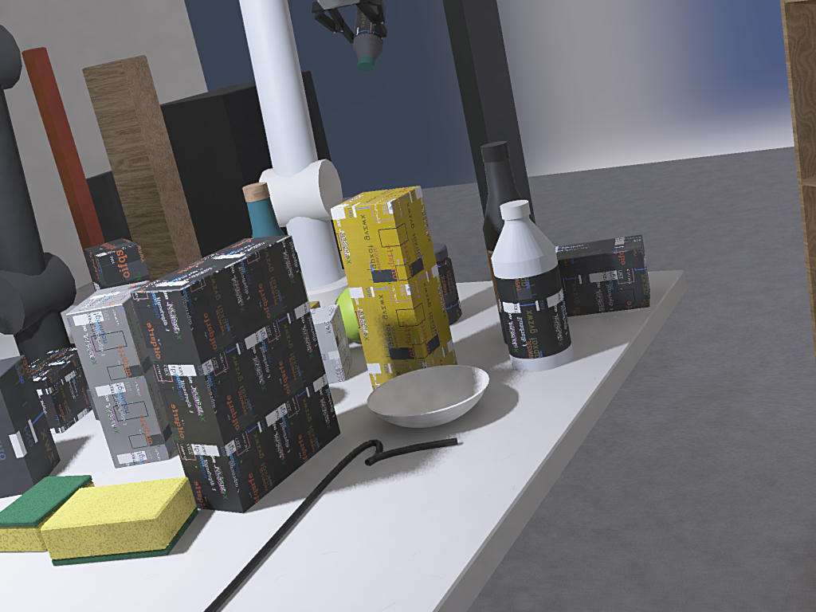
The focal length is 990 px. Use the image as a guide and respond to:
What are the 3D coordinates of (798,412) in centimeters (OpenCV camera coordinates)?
(90.7, 24.7, 230.4)

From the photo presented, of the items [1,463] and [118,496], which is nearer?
[118,496]

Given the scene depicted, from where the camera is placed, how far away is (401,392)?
104.1 cm

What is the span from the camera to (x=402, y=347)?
3.504 feet

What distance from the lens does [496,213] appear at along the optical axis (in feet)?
3.636

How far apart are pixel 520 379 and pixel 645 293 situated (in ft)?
0.746

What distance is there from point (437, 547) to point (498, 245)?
38.7 cm

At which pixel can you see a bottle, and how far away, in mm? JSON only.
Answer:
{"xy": [366, 41], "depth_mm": 1791}

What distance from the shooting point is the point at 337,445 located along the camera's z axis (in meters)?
0.981

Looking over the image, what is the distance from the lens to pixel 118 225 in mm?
2996

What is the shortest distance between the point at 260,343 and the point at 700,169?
4.523m

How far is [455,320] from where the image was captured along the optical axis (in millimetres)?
1273

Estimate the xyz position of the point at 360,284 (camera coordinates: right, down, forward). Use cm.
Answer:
(-5.1, -2.3, 106.4)

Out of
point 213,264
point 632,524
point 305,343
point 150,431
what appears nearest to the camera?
point 213,264

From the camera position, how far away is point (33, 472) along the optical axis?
103.3 centimetres

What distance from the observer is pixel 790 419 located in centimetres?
227.9

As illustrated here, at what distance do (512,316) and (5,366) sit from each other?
20.98 inches

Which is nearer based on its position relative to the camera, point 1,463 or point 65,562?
point 65,562
